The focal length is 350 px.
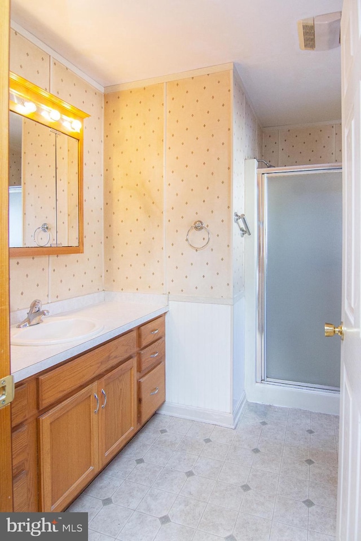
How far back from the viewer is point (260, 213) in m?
2.86

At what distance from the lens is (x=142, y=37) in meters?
2.02

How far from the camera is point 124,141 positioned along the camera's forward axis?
8.75 ft

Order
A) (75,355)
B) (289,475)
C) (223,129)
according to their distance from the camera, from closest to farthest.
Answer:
(75,355), (289,475), (223,129)

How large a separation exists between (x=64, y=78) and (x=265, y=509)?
2.74 meters

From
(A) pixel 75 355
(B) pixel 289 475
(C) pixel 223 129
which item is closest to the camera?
(A) pixel 75 355

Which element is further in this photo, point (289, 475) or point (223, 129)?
point (223, 129)

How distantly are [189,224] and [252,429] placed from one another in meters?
1.50

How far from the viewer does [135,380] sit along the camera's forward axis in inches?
84.7

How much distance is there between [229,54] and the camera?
2234 millimetres

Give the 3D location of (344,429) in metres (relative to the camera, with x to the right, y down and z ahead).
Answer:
(0.59, 0.57, 1.25)

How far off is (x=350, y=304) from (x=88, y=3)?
1843 mm

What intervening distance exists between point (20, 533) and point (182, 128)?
93.7 inches

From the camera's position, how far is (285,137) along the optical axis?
12.1 feet

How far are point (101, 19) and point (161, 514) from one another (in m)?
2.52

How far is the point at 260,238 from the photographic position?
2867 millimetres

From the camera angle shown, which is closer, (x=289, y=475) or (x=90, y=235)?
(x=289, y=475)

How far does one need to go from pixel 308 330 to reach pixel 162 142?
6.03ft

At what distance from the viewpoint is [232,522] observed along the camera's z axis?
1604 millimetres

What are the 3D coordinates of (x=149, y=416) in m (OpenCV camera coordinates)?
(-0.21, 0.98, 2.36)

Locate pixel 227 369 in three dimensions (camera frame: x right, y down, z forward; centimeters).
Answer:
(33, 70, 246)

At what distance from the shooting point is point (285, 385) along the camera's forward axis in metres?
2.80

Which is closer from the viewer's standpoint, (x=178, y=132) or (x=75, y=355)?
(x=75, y=355)
